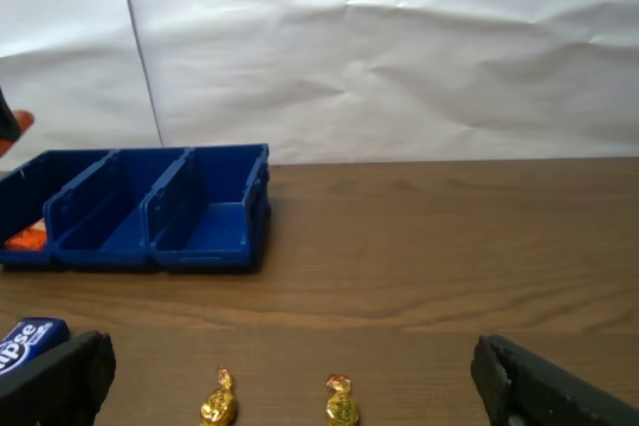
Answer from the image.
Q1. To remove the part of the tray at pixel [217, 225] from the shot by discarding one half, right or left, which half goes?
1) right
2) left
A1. 2) left

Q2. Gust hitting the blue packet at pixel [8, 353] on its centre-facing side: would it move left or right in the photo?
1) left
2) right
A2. 1) left

